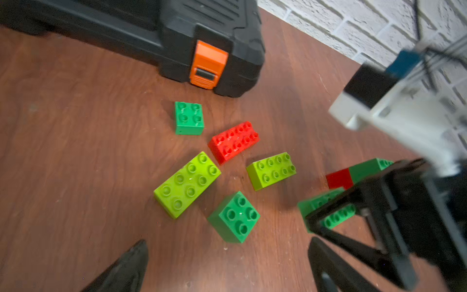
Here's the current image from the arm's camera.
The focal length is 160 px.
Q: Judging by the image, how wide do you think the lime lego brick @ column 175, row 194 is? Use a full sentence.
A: The real-world width of the lime lego brick @ column 175, row 194 is close to 3.1 cm.
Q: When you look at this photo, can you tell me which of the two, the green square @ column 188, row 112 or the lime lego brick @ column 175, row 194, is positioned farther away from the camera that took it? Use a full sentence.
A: Comparing the green square @ column 188, row 112 with the lime lego brick @ column 175, row 194, the object at greater depth is the green square.
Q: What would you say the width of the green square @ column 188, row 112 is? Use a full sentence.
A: A grasp on the green square @ column 188, row 112 requires a jaw opening of about 3.2 cm.
